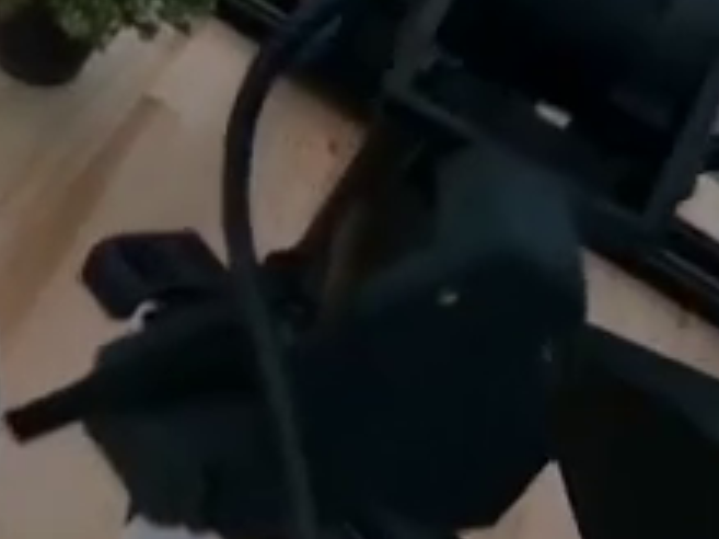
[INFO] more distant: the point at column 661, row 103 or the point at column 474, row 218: point at column 661, row 103
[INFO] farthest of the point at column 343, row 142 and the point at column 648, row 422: point at column 343, row 142
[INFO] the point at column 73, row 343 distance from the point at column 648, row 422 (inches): 19
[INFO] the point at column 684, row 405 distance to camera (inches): 4
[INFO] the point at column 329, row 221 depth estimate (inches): 13
